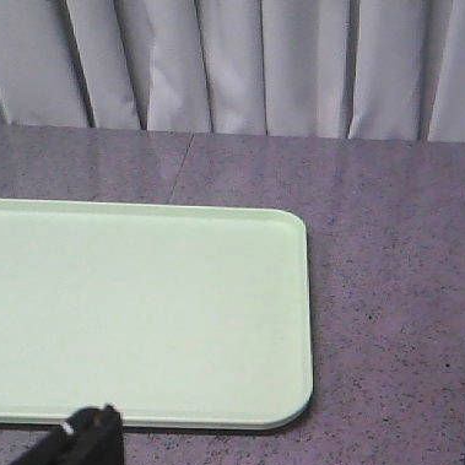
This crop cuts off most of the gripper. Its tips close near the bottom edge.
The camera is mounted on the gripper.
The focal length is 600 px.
Query: How far should I advance the hand so its fingertips are level with the tray @ column 39, row 309? Round it. Reply in plain English.
Result: Projected onto the approach axis, the distance from the fingertips to the tray @ column 39, row 309 comes to 32 cm.
Query: Determine if the tray @ column 39, row 309 is positioned left of the end effector. Return a boolean.
Result: True
